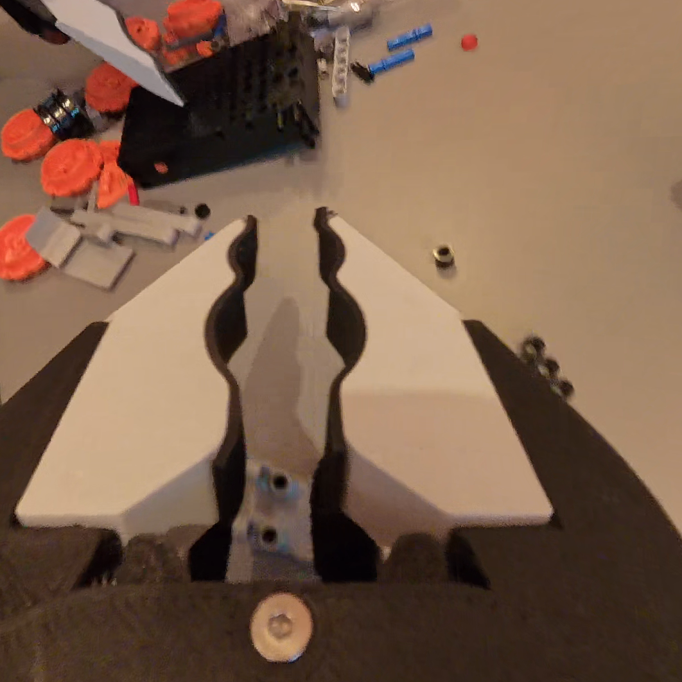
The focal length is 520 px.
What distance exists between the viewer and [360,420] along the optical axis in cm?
7.8

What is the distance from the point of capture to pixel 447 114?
0.24m

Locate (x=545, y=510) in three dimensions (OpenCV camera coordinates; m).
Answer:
(0.025, 0.020, 0.071)

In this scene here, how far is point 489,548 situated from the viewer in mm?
66

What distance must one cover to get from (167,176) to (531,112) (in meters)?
0.18

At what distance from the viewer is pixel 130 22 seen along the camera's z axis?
1.040 feet

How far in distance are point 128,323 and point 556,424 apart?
2.80 inches

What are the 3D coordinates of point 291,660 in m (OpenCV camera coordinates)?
(-0.005, 0.028, 0.052)

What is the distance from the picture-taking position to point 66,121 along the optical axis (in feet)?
0.91

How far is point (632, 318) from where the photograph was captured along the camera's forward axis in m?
0.19

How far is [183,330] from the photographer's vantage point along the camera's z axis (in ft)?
0.29

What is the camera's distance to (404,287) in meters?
0.10

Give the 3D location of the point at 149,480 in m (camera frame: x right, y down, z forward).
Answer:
(-0.025, 0.017, 0.068)

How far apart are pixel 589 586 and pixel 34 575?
61 millimetres

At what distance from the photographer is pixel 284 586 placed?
5.6cm
